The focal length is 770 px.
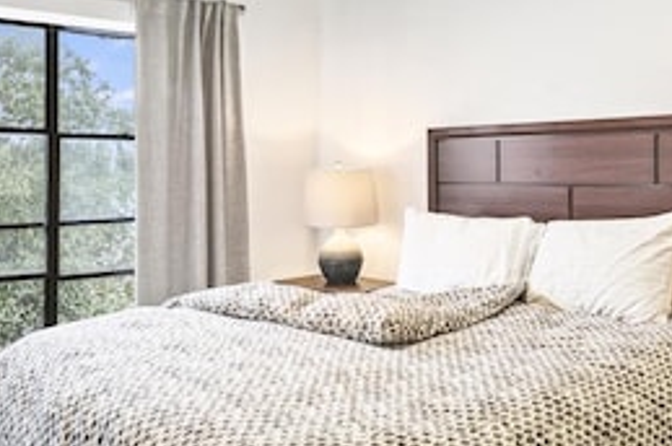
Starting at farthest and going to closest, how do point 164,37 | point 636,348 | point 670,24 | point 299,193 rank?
point 299,193 → point 164,37 → point 670,24 → point 636,348

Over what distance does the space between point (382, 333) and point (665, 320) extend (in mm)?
1033

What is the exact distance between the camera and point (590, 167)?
10.7ft

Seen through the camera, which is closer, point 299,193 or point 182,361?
point 182,361

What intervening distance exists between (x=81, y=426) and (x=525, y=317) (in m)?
1.55

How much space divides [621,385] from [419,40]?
2535 millimetres

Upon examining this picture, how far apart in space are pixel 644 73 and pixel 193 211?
2.37m

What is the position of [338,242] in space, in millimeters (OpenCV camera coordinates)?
(13, 93, 4000)

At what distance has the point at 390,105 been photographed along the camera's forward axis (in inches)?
170

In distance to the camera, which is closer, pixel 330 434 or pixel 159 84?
pixel 330 434

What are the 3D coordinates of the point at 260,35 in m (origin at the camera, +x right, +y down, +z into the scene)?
(-0.46, -1.15, 4.57)

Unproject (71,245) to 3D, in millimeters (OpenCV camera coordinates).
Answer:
(-1443, 112, 4167)

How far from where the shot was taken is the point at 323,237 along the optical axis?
4.86 metres

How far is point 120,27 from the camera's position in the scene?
407 cm

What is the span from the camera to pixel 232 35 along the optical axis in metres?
4.32

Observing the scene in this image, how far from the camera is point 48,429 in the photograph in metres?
2.00

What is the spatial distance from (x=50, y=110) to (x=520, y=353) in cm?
292

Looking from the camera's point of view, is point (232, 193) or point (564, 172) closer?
point (564, 172)

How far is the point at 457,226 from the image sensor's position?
344 centimetres

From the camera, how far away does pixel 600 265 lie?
9.34 ft

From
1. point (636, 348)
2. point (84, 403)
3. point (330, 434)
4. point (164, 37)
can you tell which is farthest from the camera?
point (164, 37)

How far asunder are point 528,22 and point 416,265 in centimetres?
127

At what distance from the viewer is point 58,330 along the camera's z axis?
2.57 meters
